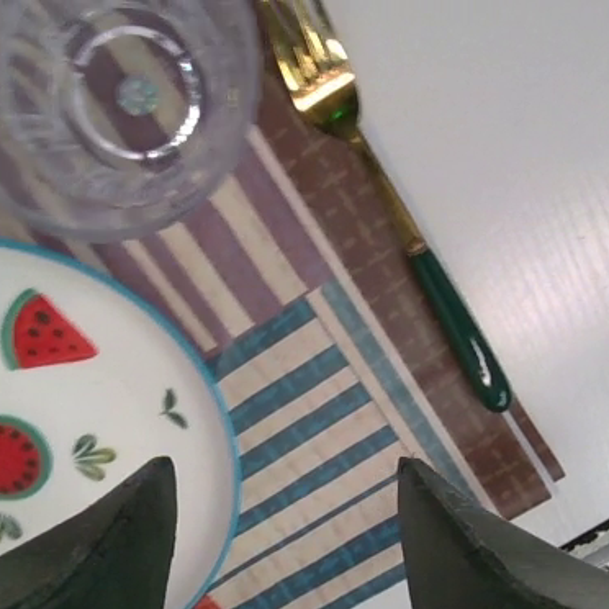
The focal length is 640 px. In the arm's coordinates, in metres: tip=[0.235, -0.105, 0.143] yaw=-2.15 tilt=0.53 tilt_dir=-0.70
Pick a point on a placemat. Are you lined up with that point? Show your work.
Placemat: pixel (284, 277)
Where the gripper would land: (266, 333)
Error right in the picture: about 0.008 m
Error up in the picture: about 0.024 m
Picture right, in the arm's axes = (cos(yaw), sin(yaw)) = (cos(-2.15), sin(-2.15)) = (-0.547, -0.837)
Picture up, in the arm's axes = (-sin(yaw), cos(yaw)) = (0.837, -0.547)
Move = error right * picture right + error up * picture up = 0.008 * (-0.547, -0.837) + 0.024 * (0.837, -0.547) = (0.016, -0.020) m
Target = tip + move = (0.235, -0.105) + (0.016, -0.020) = (0.251, -0.125) m
Length of the move = sqrt(0.016^2 + (-0.020)^2) = 0.026 m
Lined up (within 0.02 m)? 0.026 >= 0.02, so no
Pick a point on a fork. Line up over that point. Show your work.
Fork: pixel (316, 72)
Where the gripper would land: (266, 333)
Error right in the picture: about 0.021 m
Error up in the picture: about 0.101 m
Picture right, in the arm's axes = (cos(yaw), sin(yaw)) = (cos(-2.15), sin(-2.15)) = (-0.547, -0.837)
Picture up, in the arm's axes = (-sin(yaw), cos(yaw)) = (0.837, -0.547)
Move = error right * picture right + error up * picture up = 0.021 * (-0.547, -0.837) + 0.101 * (0.837, -0.547) = (0.073, -0.073) m
Target = tip + move = (0.235, -0.105) + (0.073, -0.073) = (0.308, -0.178) m
Length of the move = sqrt(0.073^2 + (-0.073)^2) = 0.103 m
Already lined up (within 0.02 m)? 0.103 >= 0.02, so no
